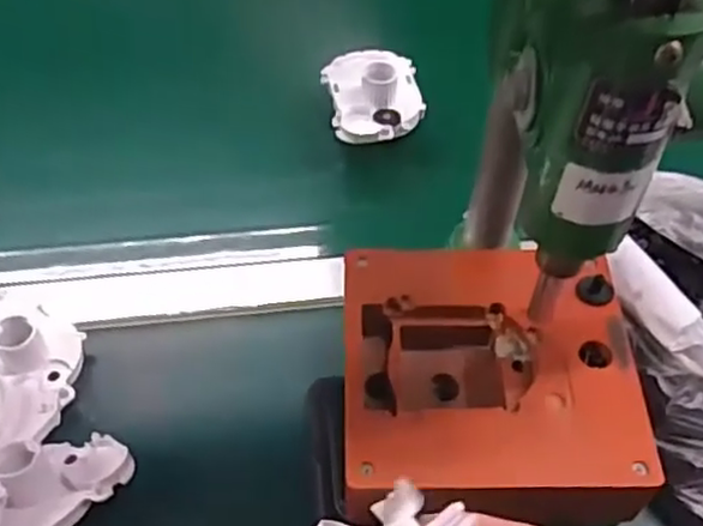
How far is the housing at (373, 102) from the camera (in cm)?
58.6
